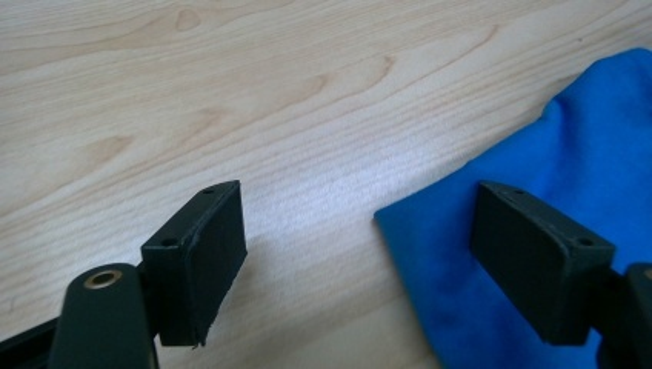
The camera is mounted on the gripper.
Tell me if the spot at x=388, y=125 is nearer to the camera than 300 mm. (yes/no)
yes
Tell me if the spot at x=508, y=182 is nearer to the camera than 200 mm. (yes/no)
yes
Tell me if the blue cloth near x=585, y=185 is nearer to the camera than 40 mm. (yes/no)
no
Tell me if the spot at x=131, y=137 is nearer to the camera than 69 mm. (yes/no)
no
Tell me if the spot at x=197, y=354 is nearer to the camera than 40 mm. (yes/no)
no
Tell me if the spot at x=314, y=291 is nearer to the camera than 200 mm. (yes/no)
yes
Am I right that the spot at x=133, y=209 is closer to the camera than the spot at x=455, y=334, or not? (yes/no)
no
How far is it from the spot at x=131, y=137 over to the blue cloth near x=585, y=185? Roughly is fine.
159 mm
